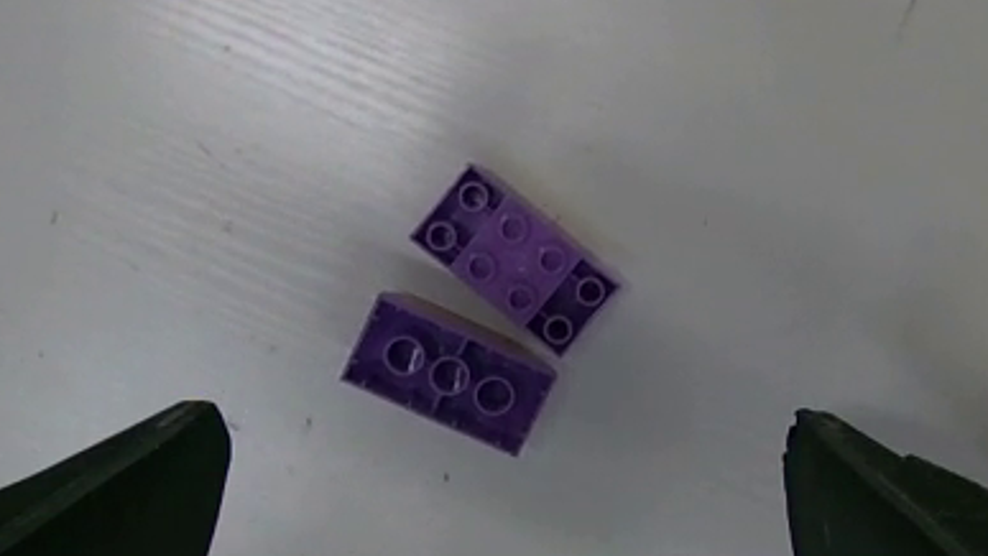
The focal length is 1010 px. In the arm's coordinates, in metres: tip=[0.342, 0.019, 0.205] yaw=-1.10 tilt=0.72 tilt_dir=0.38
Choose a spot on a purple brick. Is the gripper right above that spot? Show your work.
Purple brick: pixel (419, 358)
Going straight down, the gripper lands at: (475, 282)
Gap right in the image ≈ -0.018 m
Gap up in the image ≈ -0.024 m
Image right, in the arm's axes = (cos(yaw), sin(yaw)) = (cos(-1.10), sin(-1.10)) = (0.454, -0.891)
Image up, in the arm's axes = (-sin(yaw), cos(yaw)) = (0.891, 0.454)
Move = gap right × image right + gap up × image up = -0.018 × (0.454, -0.891) + (-0.024) × (0.891, 0.454) = (-0.030, 0.005) m
Target = tip + move = (0.342, 0.019) + (-0.030, 0.005) = (0.312, 0.024) m
Length of the move = √((-0.030)² + 0.005²) = 0.030 m
Lined up (within 0.02 m)? 0.030 ≥ 0.02, so no
